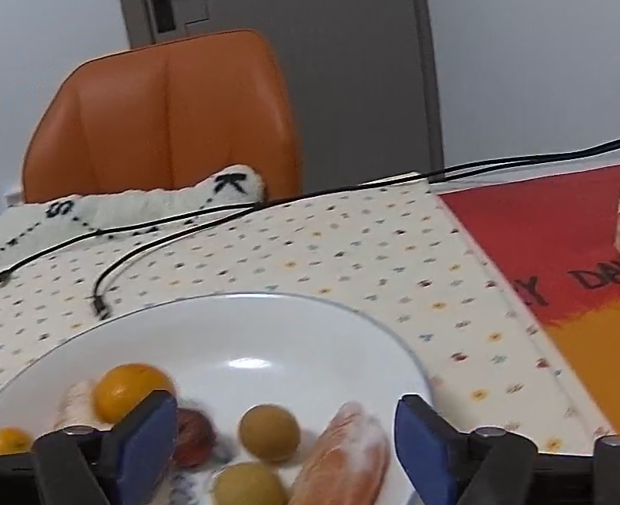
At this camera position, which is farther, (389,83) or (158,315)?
(389,83)

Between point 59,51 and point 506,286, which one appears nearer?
point 506,286

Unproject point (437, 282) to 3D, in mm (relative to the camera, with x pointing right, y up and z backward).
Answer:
(83, -19, -374)

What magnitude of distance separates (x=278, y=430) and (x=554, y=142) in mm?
1087

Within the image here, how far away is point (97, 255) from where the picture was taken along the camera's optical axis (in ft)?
1.667

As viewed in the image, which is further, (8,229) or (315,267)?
(8,229)

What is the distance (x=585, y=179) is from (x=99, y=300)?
0.437 metres

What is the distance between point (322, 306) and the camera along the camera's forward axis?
0.954 ft

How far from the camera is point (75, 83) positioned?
2.938 ft

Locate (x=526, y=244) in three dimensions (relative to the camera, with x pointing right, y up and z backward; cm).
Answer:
(15.9, 0.6, -41.0)

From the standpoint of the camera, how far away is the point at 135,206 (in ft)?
2.647

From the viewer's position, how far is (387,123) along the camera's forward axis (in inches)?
69.99

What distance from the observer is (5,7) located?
144.7cm

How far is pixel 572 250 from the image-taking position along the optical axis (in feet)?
1.280

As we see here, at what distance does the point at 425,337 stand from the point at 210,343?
0.386 feet

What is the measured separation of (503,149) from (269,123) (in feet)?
2.664

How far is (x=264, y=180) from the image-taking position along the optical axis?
784 mm

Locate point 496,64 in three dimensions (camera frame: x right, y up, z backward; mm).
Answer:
(452, 452, -1314)

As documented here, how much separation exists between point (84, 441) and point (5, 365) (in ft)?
1.033

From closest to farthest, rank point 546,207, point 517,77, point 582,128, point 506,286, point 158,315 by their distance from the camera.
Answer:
point 158,315 < point 506,286 < point 546,207 < point 582,128 < point 517,77

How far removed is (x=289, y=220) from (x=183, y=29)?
4.154 ft

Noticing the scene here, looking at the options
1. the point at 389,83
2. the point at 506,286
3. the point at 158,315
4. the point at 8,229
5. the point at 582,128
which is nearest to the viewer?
the point at 158,315

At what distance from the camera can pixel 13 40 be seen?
1490 mm
